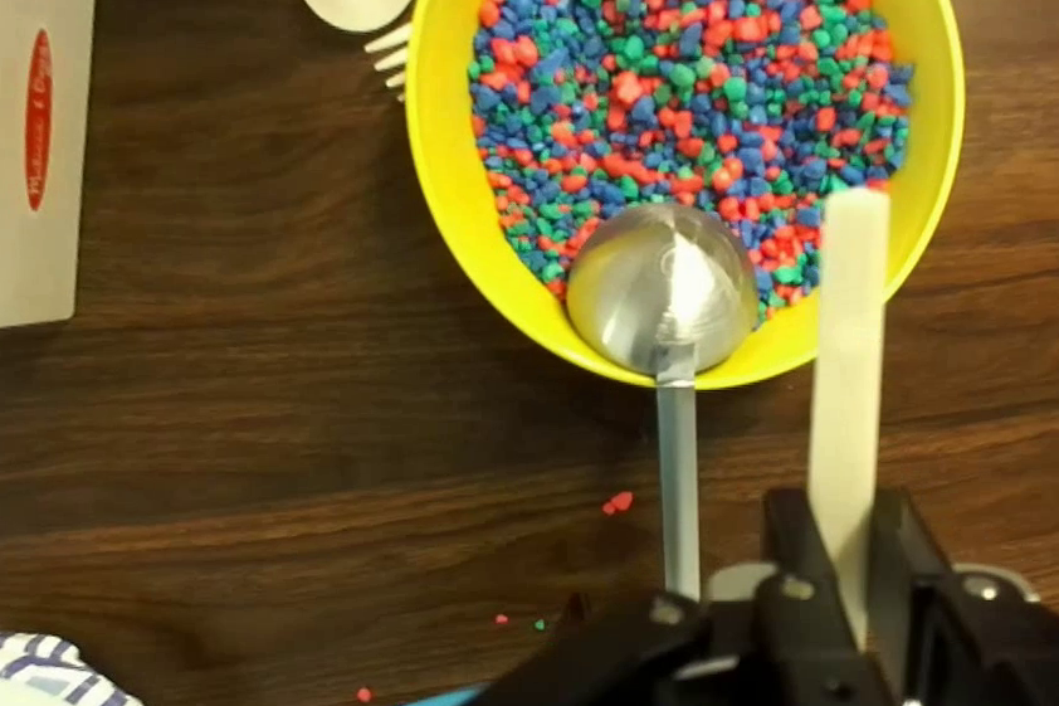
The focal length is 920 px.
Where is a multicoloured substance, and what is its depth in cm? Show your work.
Location: (723, 102)
Edges: (482, 157), (903, 157)
Span in pixels = 903 − 482 = 421 px
Real span ≈ 14.4 cm
Distance = focal length × real span ÷ span in pixels = 920 × 14.4 ÷ 421 = 31.5 cm
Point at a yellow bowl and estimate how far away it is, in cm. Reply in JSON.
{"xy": [779, 347], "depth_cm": 31.2}
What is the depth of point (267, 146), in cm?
33.2
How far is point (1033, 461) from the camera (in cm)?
39.9
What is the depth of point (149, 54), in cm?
32.1
